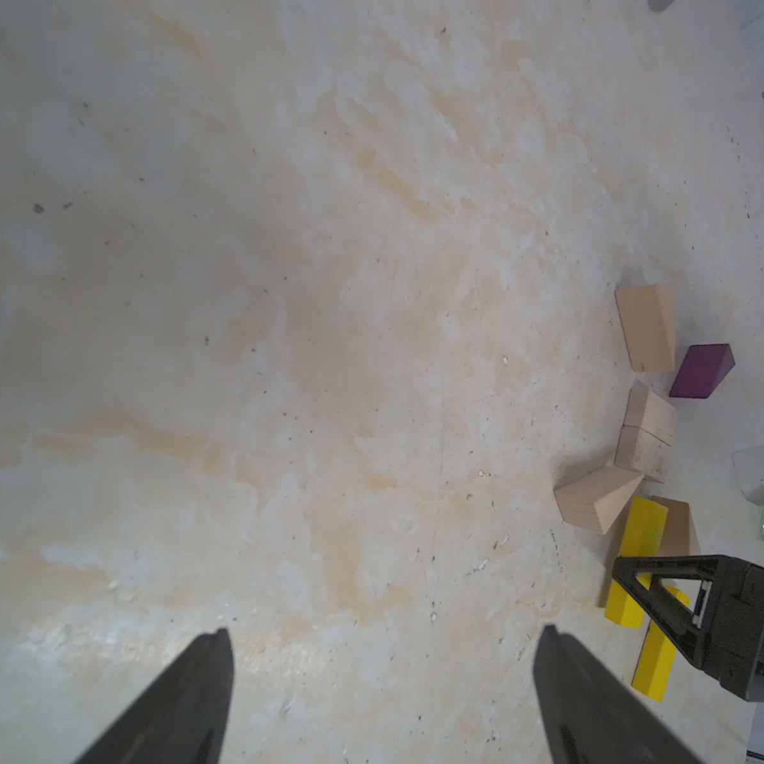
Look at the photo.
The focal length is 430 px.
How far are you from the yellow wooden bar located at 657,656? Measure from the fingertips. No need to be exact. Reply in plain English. approx 40 centimeters
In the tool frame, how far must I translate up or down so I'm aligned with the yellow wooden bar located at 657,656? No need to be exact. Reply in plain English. The gripper should go 26 centimeters down.
